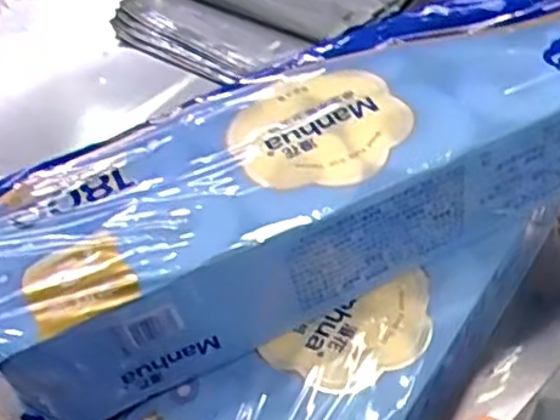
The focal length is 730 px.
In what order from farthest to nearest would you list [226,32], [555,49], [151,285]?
1. [226,32]
2. [555,49]
3. [151,285]

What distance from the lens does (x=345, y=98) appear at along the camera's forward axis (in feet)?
1.983

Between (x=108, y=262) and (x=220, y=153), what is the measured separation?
132mm

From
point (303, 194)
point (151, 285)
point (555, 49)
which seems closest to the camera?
point (151, 285)

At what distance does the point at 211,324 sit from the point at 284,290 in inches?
2.33

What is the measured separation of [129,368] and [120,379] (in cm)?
1.1

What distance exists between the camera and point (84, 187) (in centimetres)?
59.2

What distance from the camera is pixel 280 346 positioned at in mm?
568

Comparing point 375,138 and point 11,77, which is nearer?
point 375,138

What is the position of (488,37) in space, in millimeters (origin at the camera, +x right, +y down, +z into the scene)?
(191, -158, 659)

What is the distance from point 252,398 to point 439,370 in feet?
0.475

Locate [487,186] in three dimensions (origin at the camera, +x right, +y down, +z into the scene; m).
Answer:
(0.167, -0.019, 0.573)

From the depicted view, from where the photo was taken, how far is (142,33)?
3.612 ft

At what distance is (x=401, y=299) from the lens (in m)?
0.584

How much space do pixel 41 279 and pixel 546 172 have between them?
1.313ft

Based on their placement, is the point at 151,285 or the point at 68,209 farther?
the point at 68,209

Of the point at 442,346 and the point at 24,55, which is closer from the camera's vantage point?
the point at 442,346

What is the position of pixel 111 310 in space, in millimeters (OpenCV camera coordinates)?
(-111, 67, 498)

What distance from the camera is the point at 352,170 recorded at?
1.806ft

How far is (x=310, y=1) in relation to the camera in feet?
3.617

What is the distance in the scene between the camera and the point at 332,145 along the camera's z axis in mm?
575

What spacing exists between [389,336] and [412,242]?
0.078 metres

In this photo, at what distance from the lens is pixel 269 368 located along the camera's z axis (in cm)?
55.6
